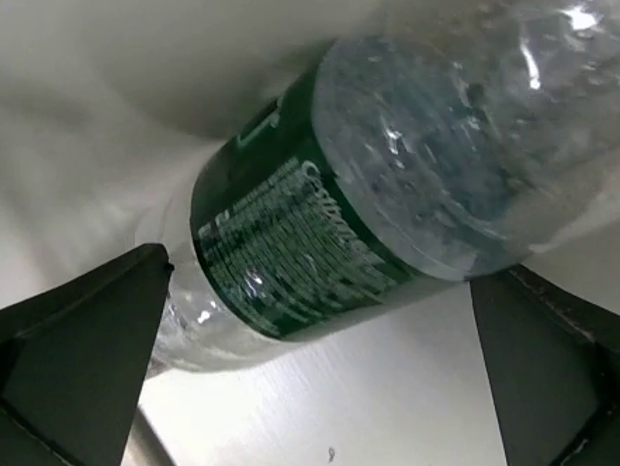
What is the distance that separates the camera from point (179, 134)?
8.52 inches

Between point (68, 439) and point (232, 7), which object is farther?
point (232, 7)

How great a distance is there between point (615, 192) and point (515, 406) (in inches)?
2.07

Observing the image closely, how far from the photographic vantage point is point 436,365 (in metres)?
0.175

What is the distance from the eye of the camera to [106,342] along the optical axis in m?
0.117

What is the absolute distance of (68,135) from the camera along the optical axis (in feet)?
0.884

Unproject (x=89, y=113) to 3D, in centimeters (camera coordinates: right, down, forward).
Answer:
(-9.9, -5.4, 25.0)

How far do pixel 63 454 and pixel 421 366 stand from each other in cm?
11.1

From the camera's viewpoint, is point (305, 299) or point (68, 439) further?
point (305, 299)

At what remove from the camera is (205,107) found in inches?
7.89

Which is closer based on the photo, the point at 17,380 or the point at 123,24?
the point at 17,380

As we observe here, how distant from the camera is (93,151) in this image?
0.260 meters

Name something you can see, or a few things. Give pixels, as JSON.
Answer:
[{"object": "dark green label", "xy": [298, 223]}]

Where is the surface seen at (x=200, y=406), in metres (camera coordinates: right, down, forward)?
(-0.054, 0.086, 0.283)

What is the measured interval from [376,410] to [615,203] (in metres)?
0.116

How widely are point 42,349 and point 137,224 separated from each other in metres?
0.174

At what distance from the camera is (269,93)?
0.590 ft

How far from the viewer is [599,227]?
127 mm
